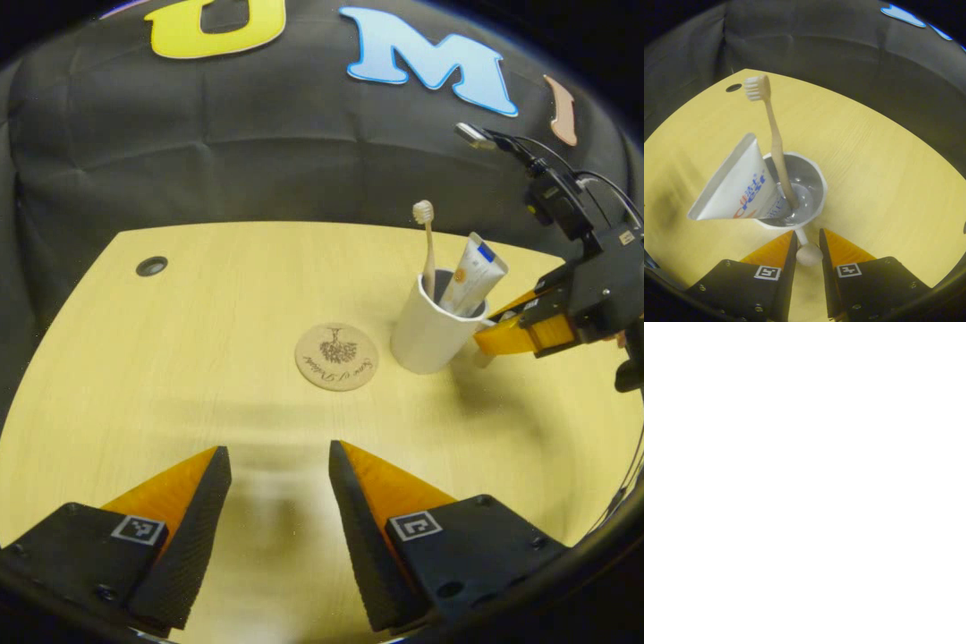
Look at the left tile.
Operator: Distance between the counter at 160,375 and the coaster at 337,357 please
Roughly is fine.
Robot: 22 cm.
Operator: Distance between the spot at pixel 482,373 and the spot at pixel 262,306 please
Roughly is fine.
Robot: 33 cm.
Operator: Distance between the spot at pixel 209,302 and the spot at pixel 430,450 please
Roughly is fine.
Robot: 37 cm.
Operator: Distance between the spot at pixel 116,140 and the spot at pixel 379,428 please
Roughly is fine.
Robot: 74 cm.
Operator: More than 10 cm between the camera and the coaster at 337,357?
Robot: Yes.
